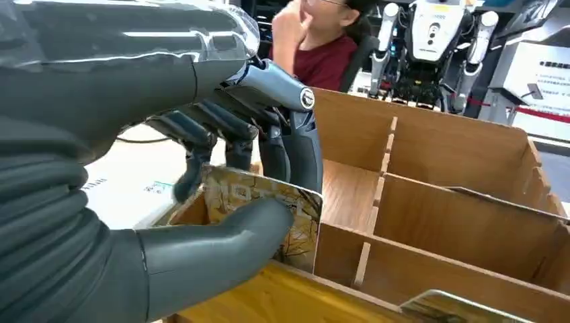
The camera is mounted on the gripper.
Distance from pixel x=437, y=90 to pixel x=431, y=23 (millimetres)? 413 mm
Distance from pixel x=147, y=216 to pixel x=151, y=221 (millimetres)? 5 mm
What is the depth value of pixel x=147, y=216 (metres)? 0.224 m
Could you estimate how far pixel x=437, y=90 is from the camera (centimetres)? 186.6 cm
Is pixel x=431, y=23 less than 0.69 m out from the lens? no
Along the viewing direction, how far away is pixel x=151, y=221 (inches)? 8.8 in
